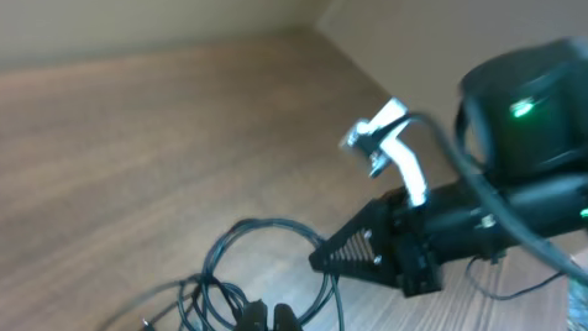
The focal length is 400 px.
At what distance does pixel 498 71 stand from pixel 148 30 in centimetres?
50.9

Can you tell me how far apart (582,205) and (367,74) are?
2.570ft

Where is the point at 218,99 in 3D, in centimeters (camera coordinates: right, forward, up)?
(-12.0, 62.6, 10.3)

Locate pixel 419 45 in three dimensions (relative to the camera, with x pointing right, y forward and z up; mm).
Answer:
(281, 927, 271)

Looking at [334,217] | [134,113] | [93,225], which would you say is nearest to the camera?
[93,225]

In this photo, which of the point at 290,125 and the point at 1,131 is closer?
the point at 1,131

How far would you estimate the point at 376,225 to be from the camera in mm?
303

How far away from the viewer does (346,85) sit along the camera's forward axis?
2.931 ft

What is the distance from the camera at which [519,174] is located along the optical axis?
0.849 ft

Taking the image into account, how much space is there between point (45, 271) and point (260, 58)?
55.6cm

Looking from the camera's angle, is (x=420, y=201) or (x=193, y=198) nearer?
(x=420, y=201)

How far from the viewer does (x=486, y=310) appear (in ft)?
2.03

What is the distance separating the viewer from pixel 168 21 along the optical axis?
0.62m

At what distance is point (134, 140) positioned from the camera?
48.3 cm

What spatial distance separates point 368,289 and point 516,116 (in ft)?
1.12

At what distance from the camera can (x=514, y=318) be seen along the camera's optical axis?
645 mm

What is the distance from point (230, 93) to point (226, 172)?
0.579ft

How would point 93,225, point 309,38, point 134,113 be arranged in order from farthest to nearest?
1. point 309,38
2. point 134,113
3. point 93,225

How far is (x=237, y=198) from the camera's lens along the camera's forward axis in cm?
50.8

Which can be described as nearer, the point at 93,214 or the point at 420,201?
the point at 420,201

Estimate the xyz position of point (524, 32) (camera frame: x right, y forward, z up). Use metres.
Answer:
(0.452, 0.816, 0.261)

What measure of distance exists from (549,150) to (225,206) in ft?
1.13

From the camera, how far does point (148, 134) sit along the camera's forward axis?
0.50m
